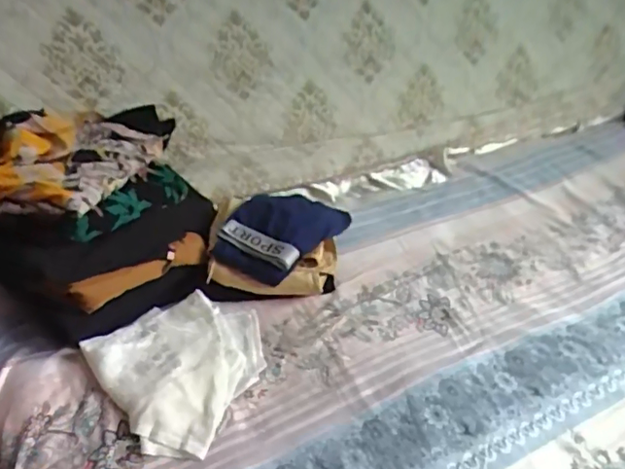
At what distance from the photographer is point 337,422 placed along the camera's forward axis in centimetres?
80.4

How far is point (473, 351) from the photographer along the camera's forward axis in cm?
91.4

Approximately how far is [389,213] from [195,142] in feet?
1.484

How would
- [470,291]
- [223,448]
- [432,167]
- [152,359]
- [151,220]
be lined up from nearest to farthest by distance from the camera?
[223,448] → [152,359] → [151,220] → [470,291] → [432,167]

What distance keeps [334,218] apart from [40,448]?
0.613 meters

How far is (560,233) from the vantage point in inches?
46.15

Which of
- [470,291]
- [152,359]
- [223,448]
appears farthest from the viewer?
[470,291]

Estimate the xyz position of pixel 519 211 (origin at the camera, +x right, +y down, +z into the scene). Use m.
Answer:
(0.448, -0.050, 1.223)

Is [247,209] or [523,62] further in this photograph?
[523,62]

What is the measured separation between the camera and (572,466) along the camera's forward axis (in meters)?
0.772

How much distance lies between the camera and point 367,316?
967 millimetres

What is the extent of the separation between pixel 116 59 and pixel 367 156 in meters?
0.592

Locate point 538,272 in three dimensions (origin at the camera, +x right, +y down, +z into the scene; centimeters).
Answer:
(43.4, 7.4, 108.6)

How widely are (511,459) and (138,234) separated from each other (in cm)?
66.0

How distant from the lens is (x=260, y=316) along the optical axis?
0.974 m

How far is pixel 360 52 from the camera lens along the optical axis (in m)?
1.176

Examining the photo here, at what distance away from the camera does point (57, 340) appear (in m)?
0.879

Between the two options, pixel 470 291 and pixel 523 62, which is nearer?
pixel 470 291

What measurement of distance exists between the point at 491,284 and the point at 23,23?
95.5 cm

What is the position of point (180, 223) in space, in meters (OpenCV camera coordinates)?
(-0.241, -0.020, 0.993)

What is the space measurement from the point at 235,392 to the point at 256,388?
0.033 metres

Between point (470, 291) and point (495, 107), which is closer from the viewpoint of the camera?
point (470, 291)

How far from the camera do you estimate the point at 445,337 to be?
0.940m
